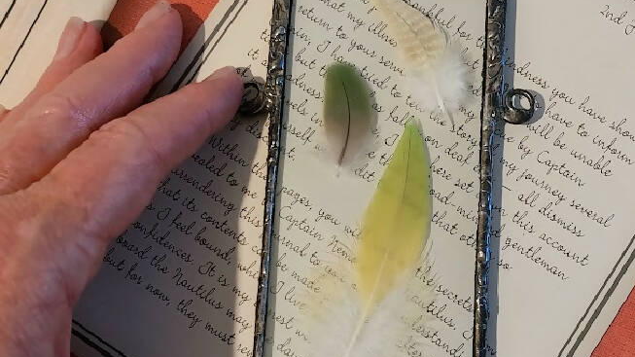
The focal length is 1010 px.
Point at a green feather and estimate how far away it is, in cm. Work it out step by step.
Location: (346, 112)
Opposite edges: (344, 62), (348, 162)
Size in pixels = √((348 − 344)² + (162 − 62)²) = 100 px
True size ≈ 3.1 cm
Depth = focal length × true size / size in pixels = 1010 × 3.1 / 100 = 31.3 cm
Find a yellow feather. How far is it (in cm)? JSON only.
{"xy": [392, 231], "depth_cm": 30.5}
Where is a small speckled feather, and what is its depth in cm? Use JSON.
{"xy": [423, 53], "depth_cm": 31.3}
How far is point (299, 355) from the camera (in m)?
0.304
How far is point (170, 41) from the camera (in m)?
0.322
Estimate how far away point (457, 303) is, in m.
0.303
